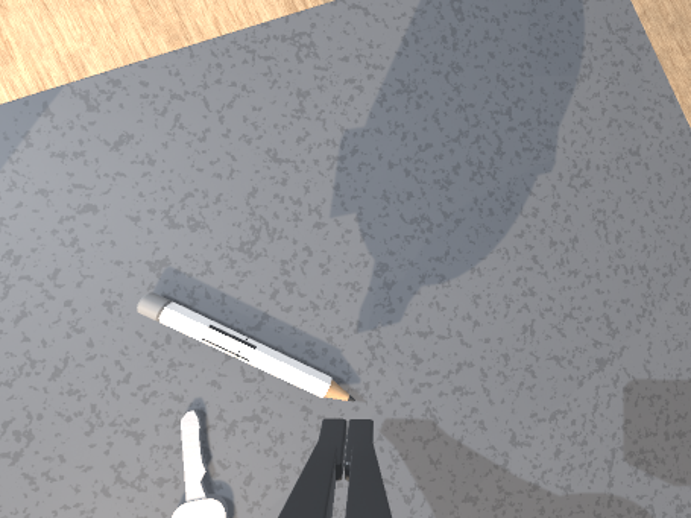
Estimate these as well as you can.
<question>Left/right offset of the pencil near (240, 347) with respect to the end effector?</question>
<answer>4.4 cm left</answer>
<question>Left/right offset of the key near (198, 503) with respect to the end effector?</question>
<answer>5.9 cm left</answer>
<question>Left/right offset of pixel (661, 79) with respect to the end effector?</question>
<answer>16.8 cm right</answer>
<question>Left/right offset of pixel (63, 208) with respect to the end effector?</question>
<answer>11.4 cm left</answer>
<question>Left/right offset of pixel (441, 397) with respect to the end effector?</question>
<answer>4.0 cm right</answer>
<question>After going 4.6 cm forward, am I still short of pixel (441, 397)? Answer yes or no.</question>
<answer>no</answer>
